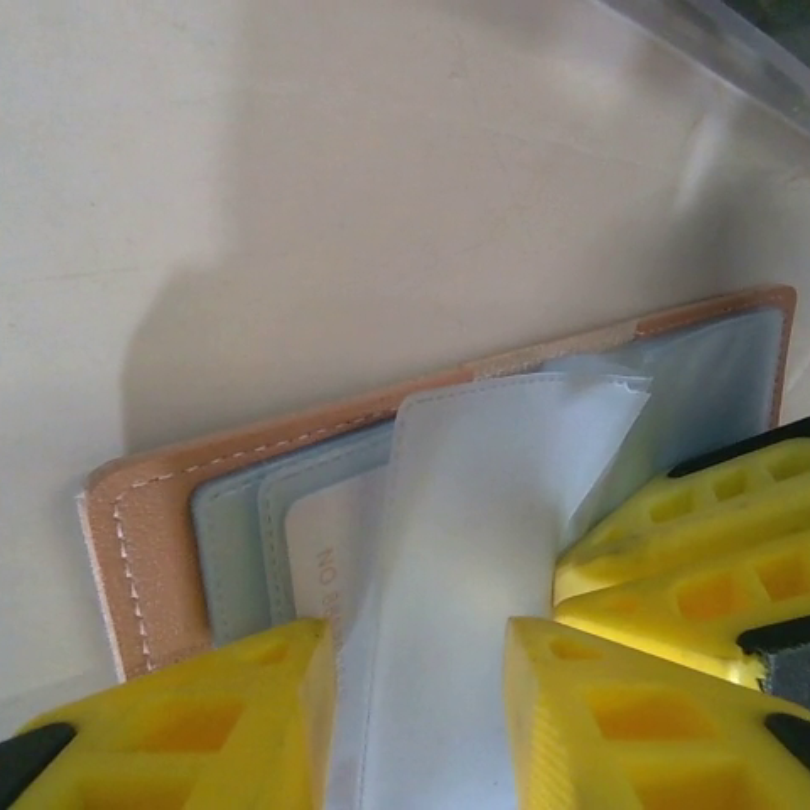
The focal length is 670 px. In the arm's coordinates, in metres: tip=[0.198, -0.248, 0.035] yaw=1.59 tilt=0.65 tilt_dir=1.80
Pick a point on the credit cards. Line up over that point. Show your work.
Credit cards: pixel (309, 571)
Spot straight below the gripper: (362, 601)
Error right in the picture ≈ -0.009 m
Error up in the picture ≈ 0.008 m
Picture right, in the arm's axes = (cos(yaw), sin(yaw)) = (cos(1.59), sin(1.59)) = (-0.019, 1.000)
Picture up, in the arm's axes = (-sin(yaw), cos(yaw)) = (-1.000, -0.019)
Move = error right · picture right + error up · picture up = -0.009 · (-0.019, 1.000) + 0.008 · (-1.000, -0.019) = (-0.008, -0.009) m
Target = tip + move = (0.198, -0.248) + (-0.008, -0.009) = (0.190, -0.257) m
Length of the move = √((-0.008)² + (-0.009)²) = 0.012 m
Lined up before moving (within 0.02 m)? 0.012 < 0.02, so yes
